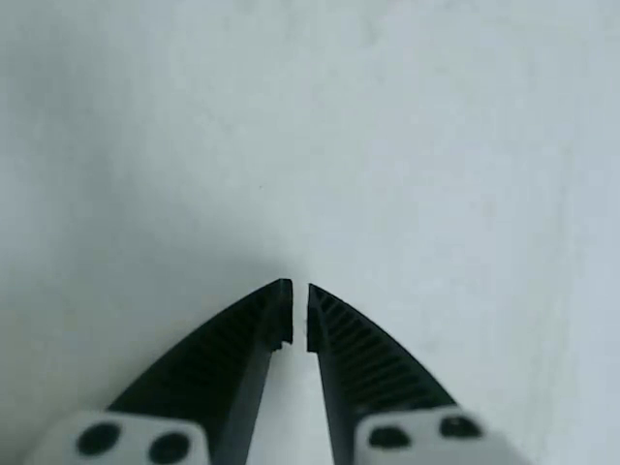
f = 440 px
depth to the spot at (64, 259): 12.9 centimetres
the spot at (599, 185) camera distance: 14.5 centimetres
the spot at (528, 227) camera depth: 14.1 centimetres
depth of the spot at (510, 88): 14.6 centimetres
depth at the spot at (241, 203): 13.4 centimetres
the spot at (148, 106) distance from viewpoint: 13.5 centimetres
